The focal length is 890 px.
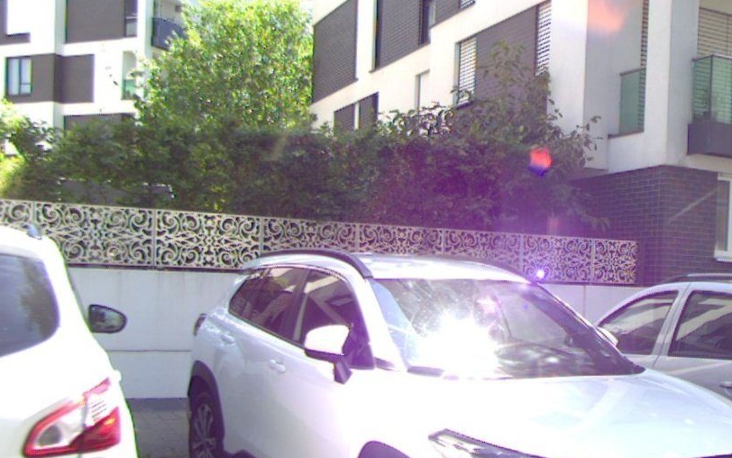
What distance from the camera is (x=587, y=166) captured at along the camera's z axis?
14.0m

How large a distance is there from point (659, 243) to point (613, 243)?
2.98ft

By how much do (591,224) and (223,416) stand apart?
957 cm

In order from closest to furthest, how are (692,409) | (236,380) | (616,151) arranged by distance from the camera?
(692,409) → (236,380) → (616,151)

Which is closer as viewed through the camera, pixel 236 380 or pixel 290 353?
pixel 290 353

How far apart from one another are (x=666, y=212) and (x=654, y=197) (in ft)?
0.89

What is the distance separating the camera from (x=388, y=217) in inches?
447

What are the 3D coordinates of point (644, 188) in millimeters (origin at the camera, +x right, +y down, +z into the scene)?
(4070, -581, 12652)

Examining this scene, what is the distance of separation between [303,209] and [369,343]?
22.4 ft

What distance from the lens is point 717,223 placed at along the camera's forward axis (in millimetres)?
13371

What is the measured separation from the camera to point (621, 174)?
518 inches

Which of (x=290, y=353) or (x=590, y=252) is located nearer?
(x=290, y=353)

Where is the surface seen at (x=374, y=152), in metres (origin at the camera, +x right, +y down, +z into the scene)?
(0.15, -0.90, 11.30)

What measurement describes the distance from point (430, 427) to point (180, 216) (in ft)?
24.9

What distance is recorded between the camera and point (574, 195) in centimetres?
1419

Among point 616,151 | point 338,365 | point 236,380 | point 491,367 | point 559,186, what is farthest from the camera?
point 616,151

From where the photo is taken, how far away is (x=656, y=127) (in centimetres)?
1245

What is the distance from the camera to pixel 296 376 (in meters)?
4.52

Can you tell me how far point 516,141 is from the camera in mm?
11939

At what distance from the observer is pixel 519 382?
3747mm

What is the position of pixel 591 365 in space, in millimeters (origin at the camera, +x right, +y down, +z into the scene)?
(1105, 639, 4200)

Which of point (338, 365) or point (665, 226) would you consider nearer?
point (338, 365)

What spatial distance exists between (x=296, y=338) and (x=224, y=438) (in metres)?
1.42
